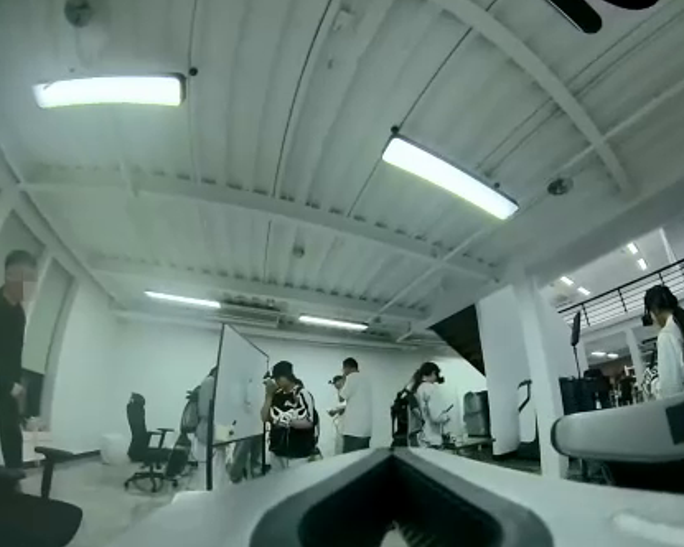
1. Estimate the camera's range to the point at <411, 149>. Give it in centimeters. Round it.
145 cm
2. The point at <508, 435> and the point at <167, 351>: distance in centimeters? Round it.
552 cm
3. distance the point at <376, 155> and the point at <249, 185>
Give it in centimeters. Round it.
111 cm
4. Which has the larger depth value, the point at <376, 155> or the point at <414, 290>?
The point at <414, 290>
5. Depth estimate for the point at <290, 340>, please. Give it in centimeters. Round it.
479 cm
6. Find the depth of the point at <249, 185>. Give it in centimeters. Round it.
220 cm
